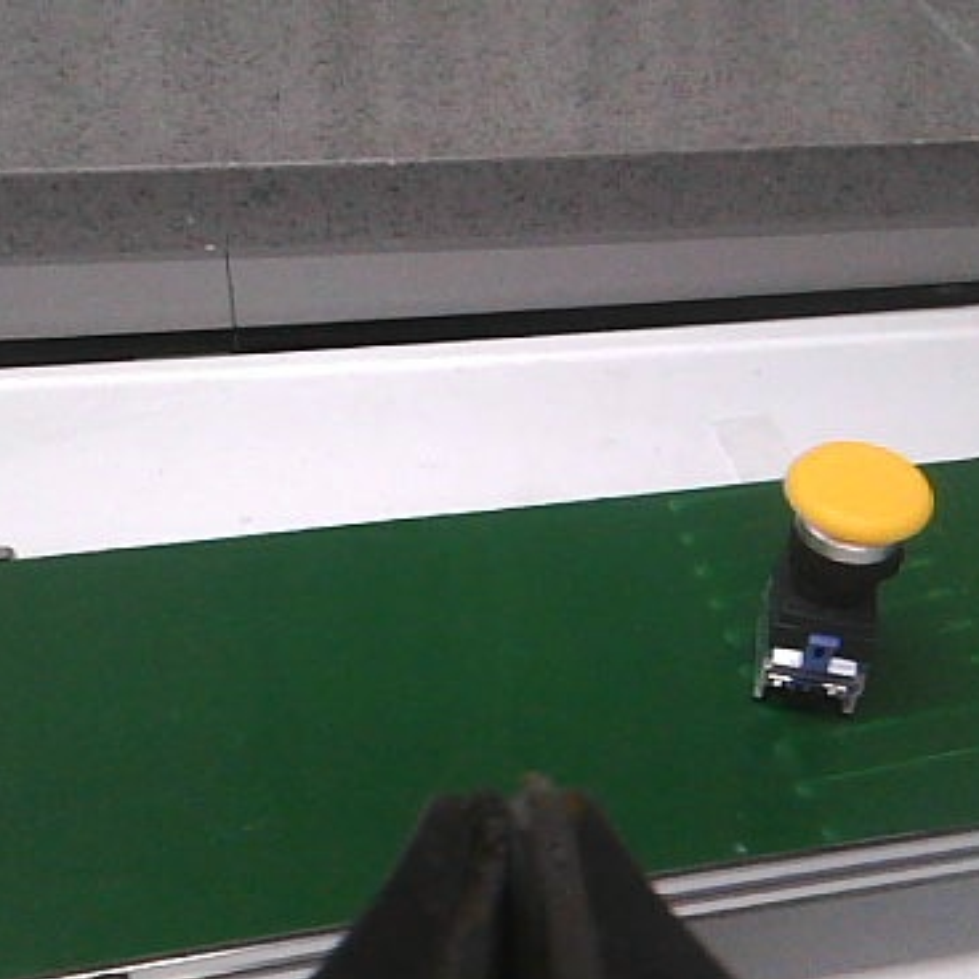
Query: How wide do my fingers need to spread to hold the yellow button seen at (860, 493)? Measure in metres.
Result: That'd be about 0.039 m.
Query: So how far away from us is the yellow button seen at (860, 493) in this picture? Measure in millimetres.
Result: 354 mm.
